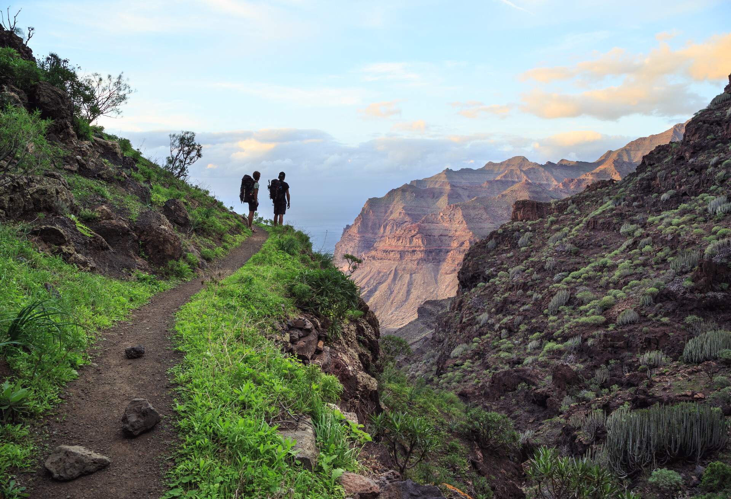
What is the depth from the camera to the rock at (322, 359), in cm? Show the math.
Opposite edges: (328, 348), (316, 364)
Actual span across the line of sight ≈ 28.3 cm
Apparent span = sqrt((328 - 316)^2 + (364 - 348)^2) = 20 px
Focal length ≈ 400 px
Depth = focal length * actual span / apparent span = 400 * 28.3 / 20 = 566.0 cm
